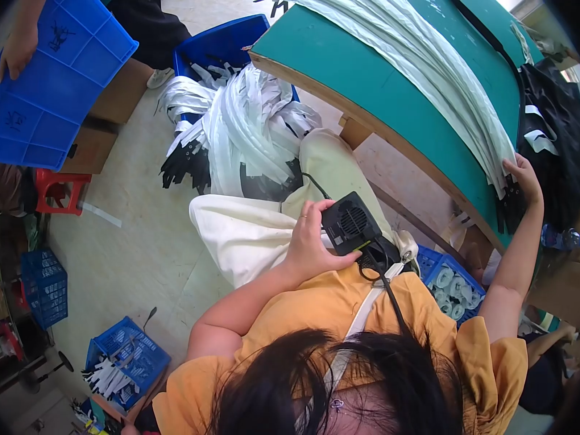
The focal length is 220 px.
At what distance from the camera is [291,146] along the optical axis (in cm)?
62.4

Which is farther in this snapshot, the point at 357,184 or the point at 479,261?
the point at 479,261

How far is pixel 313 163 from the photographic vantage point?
1.662 ft

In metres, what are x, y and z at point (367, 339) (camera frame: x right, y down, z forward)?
(0.072, 0.111, 0.172)

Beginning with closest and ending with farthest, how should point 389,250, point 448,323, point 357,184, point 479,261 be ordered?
point 448,323 < point 389,250 < point 357,184 < point 479,261

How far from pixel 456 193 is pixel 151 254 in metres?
1.404

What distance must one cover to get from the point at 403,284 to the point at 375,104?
301mm

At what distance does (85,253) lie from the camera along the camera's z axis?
1.213 m

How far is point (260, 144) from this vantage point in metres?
0.558

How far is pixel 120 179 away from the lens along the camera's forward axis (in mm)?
1078

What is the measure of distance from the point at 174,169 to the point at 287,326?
63.7 cm

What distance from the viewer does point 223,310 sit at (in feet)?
1.079

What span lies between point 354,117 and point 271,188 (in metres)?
0.344

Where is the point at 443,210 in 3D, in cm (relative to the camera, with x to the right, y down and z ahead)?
(85.4, -4.0, 101.9)

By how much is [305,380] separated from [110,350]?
1.435m

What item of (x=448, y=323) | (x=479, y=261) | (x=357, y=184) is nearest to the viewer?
(x=448, y=323)

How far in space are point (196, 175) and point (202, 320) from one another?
0.480 m

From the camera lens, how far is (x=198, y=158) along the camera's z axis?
2.112 feet

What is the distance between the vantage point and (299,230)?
1.079ft

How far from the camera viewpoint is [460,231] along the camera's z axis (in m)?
1.020

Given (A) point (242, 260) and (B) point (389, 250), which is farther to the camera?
(A) point (242, 260)

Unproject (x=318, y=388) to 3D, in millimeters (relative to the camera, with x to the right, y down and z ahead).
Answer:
(29, 158, 160)

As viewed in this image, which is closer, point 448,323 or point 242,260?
point 448,323
